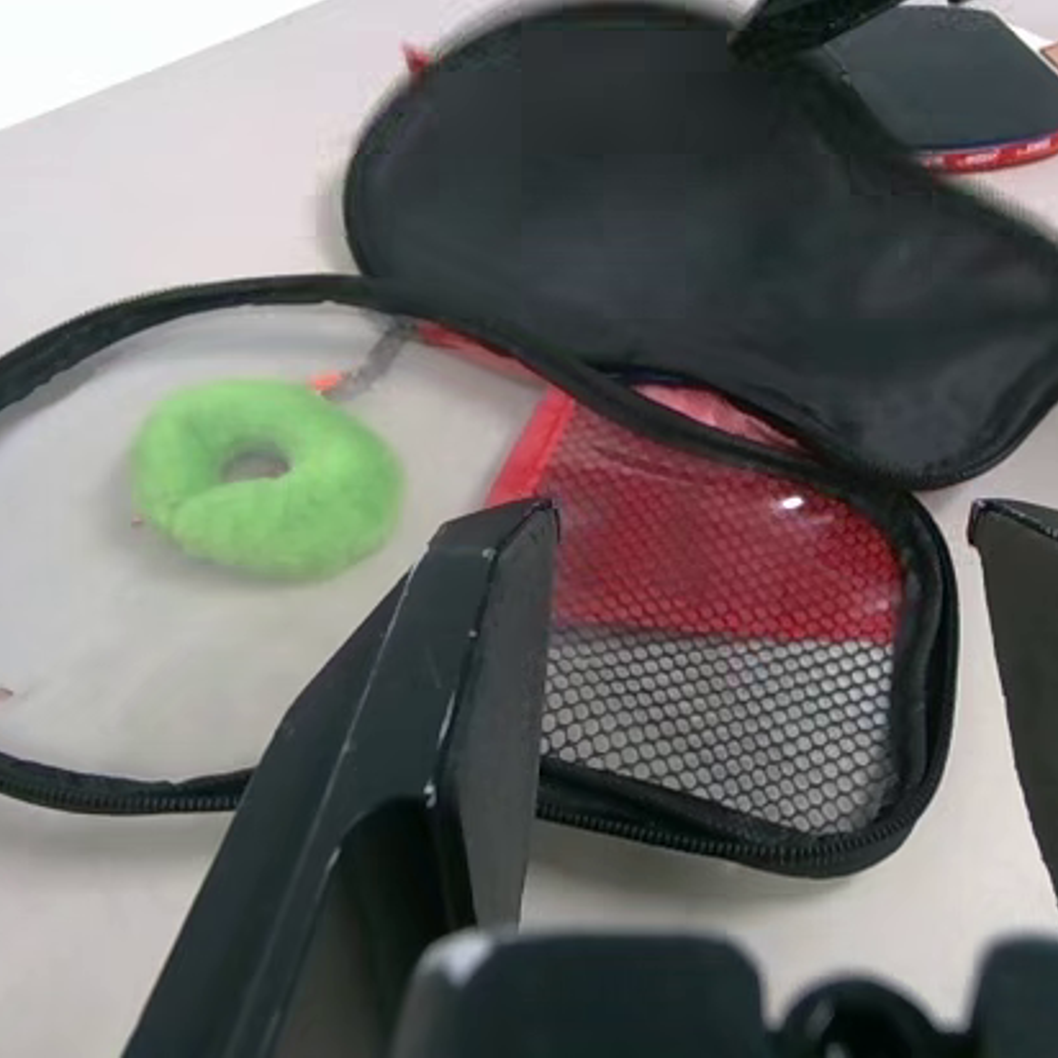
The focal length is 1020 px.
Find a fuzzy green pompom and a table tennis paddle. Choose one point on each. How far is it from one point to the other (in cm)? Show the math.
Fuzzy green pompom: at (306, 520), depth ~ 25.3 cm
Table tennis paddle: at (974, 93), depth ~ 44.1 cm
Offset across the image ~ 28.2 cm
Depth offset = 44.1 - 25.3 = 18.8 cm
Total distance = sqrt(offset across the image**2 + depth offset**2) = sqrt(28.2**2 + 18.8**2) = 33.9 cm
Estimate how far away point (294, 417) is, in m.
0.282
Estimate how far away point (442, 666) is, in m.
0.068
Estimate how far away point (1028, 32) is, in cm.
51.0
